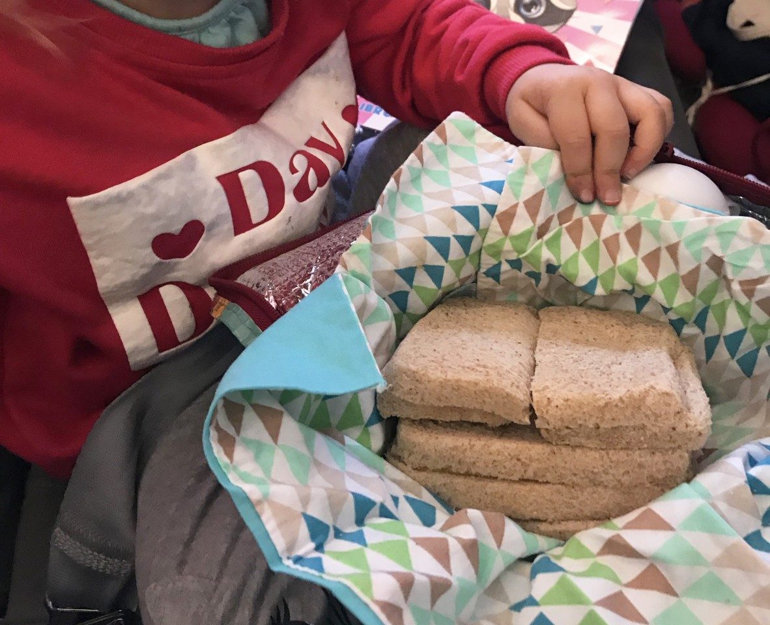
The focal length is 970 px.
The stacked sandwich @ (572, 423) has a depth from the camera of 34.5 cm.
